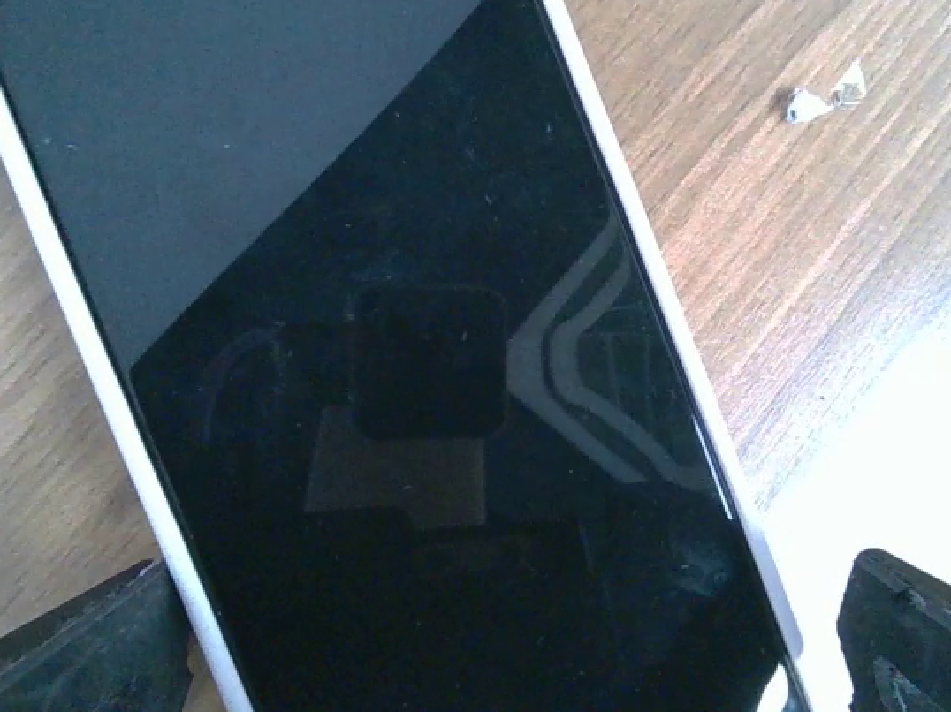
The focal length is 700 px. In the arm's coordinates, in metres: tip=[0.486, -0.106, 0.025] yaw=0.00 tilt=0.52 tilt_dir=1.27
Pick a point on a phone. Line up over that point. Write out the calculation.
Phone: pixel (326, 191)
Spot straight below the gripper: (514, 597)
Gap right in the picture ≈ -0.025 m
Gap up in the picture ≈ 0.055 m
Picture right, in the arm's axes = (cos(yaw), sin(yaw)) = (cos(0.00), sin(0.00)) = (1.000, 0.000)
Picture up, in the arm's axes = (-sin(yaw), cos(yaw)) = (0.000, 1.000)
Move = gap right × picture right + gap up × picture up = -0.025 × (1.000, 0.000) + 0.055 × (0.000, 1.000) = (-0.025, 0.055) m
Goal = tip + move = (0.486, -0.106) + (-0.025, 0.055) = (0.461, -0.051) m
Distance to move = √((-0.025)² + 0.055²) = 0.060 m
Lined up to begin with (within 0.02 m)? 0.060 ≥ 0.02, so no
